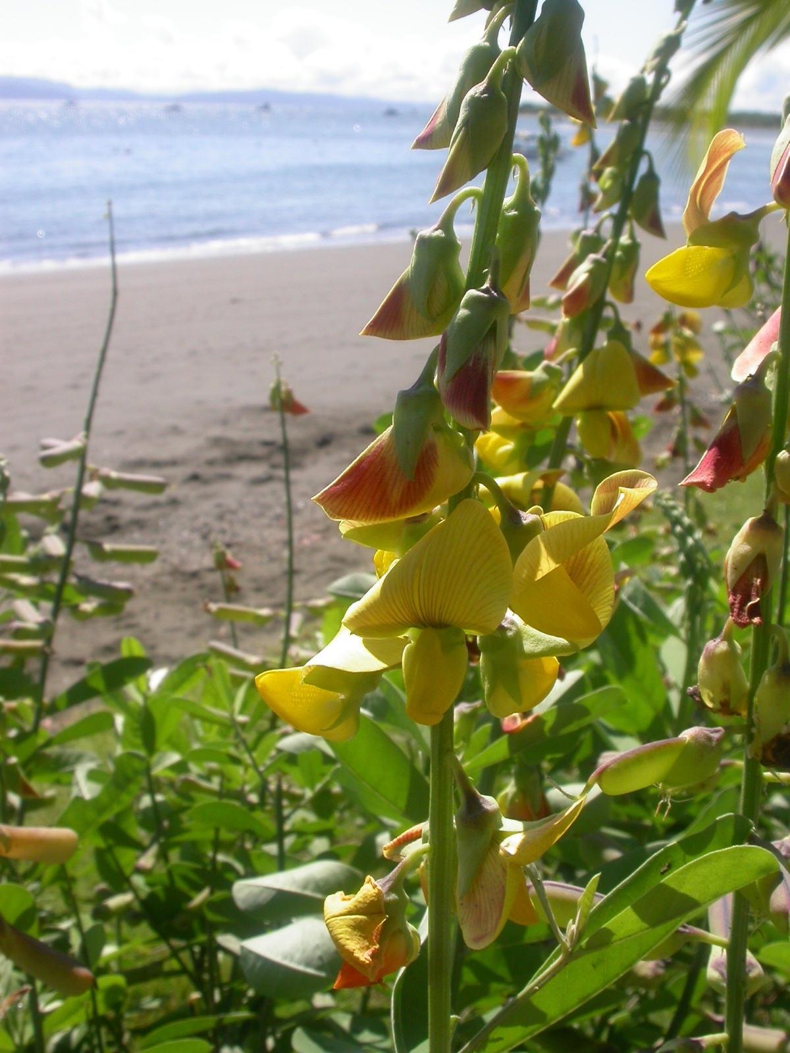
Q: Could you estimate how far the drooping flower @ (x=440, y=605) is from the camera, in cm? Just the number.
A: 17.2
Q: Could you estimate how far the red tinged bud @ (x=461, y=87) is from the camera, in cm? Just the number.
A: 18.2
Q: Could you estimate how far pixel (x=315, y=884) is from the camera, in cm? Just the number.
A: 24.9
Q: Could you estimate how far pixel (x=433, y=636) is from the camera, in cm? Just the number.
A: 17.5
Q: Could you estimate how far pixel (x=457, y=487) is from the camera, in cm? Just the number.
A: 17.1
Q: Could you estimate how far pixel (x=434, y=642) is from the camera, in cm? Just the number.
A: 17.5
